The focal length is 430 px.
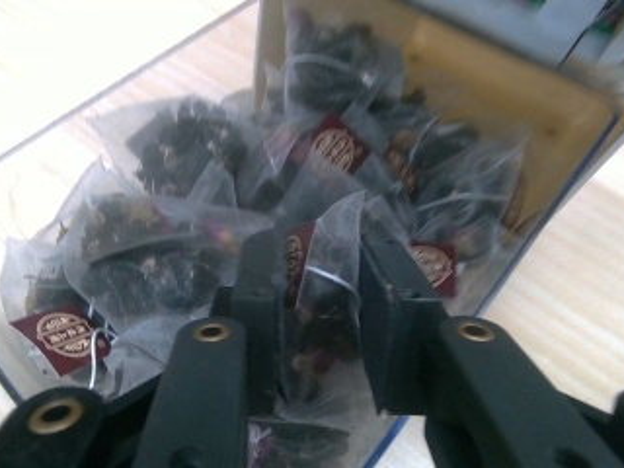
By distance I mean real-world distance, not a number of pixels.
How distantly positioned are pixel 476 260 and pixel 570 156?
0.130ft

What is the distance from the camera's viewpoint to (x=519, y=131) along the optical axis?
0.477 ft

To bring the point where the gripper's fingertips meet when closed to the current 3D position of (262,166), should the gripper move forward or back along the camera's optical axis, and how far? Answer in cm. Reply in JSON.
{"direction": "forward", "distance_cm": 2.1}

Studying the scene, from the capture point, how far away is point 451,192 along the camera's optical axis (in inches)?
5.69

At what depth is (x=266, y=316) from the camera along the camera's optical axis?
0.072 metres

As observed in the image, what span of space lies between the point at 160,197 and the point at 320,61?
7.2 centimetres

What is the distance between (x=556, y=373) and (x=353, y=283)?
135 millimetres

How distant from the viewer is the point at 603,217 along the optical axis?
242mm

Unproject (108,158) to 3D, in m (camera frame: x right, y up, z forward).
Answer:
(-0.065, 0.024, 0.130)

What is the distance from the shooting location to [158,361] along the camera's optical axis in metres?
0.083

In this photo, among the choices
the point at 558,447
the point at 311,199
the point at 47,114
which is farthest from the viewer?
the point at 47,114

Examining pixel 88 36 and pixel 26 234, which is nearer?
pixel 26 234

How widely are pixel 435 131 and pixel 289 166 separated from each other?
5.7 centimetres

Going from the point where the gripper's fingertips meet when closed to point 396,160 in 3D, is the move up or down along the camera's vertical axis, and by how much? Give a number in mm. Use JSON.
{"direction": "up", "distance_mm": 32}

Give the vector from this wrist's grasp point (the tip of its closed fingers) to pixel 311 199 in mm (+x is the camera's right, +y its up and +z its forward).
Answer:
(0, 17, 22)

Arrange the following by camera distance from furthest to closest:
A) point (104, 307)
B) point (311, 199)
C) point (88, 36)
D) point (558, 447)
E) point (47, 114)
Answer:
point (88, 36), point (47, 114), point (311, 199), point (104, 307), point (558, 447)

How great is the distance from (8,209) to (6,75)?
0.328 ft

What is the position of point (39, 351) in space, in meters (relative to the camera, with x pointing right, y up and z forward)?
(-0.068, -0.030, 0.101)

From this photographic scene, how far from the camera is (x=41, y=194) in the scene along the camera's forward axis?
7.10 inches

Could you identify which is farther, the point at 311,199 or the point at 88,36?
the point at 88,36

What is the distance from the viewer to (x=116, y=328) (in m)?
0.109

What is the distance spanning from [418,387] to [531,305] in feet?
0.468

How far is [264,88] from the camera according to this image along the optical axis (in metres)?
0.150

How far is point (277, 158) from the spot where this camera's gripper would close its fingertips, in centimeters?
3.7

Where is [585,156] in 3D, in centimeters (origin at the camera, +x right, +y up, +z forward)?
(7.5, 2.1, 12.2)

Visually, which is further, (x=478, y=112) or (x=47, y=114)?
(x=47, y=114)

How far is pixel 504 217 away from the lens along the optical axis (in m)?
0.144
